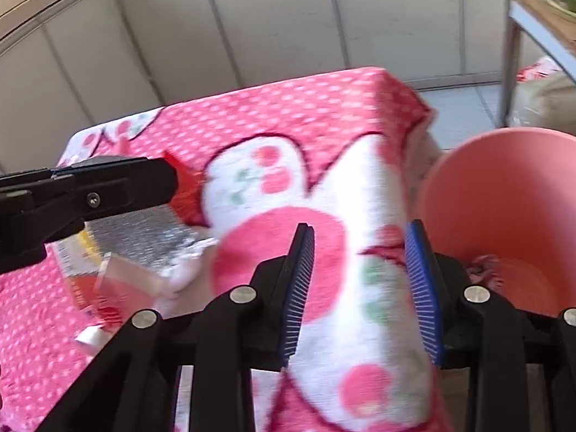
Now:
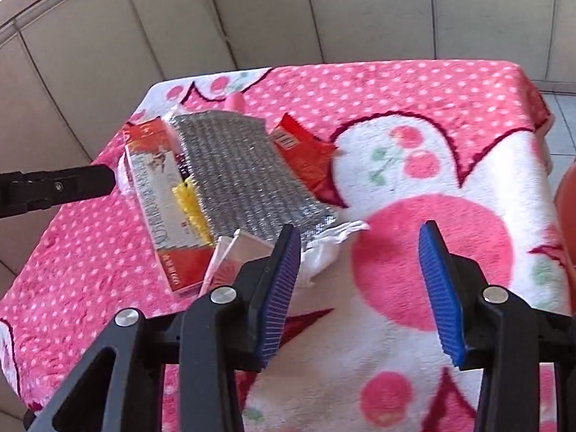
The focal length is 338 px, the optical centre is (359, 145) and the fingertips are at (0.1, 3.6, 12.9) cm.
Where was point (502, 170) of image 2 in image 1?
[348, 176]
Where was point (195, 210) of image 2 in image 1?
[90, 242]
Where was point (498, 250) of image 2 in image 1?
[337, 254]
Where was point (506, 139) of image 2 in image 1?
[355, 145]
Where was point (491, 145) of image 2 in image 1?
[340, 152]
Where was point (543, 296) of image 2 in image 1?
[374, 296]
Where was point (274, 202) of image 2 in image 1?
[144, 229]
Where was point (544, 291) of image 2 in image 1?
[375, 291]
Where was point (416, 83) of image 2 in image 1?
[281, 103]
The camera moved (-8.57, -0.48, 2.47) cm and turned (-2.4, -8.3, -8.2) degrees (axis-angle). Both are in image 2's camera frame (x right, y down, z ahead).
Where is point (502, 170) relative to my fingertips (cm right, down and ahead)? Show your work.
Same point in image 1: (348, 176)
Lens distortion: too large to triangulate
Estimated depth ≈ 24.8 cm
Right of the camera ≈ 11.2 cm
Down from the camera ≈ 2.0 cm
From the fingertips = (right, down, depth) - fingertips = (11.2, 2.0, 24.8) - (0.1, 3.6, 12.9) = (11.1, -1.6, 11.9) cm
Between the fingers? no
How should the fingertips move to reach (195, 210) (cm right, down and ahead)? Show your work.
Same point in image 1: (90, 242)
Lens distortion: too large to triangulate
Estimated depth ≈ 21.9 cm
Right of the camera ≈ -11.8 cm
Down from the camera ≈ 4.7 cm
From the fingertips = (right, down, depth) - fingertips = (-11.8, 4.7, 21.9) - (0.1, 3.6, 12.9) = (-11.9, 1.1, 9.0) cm
Between the fingers? no
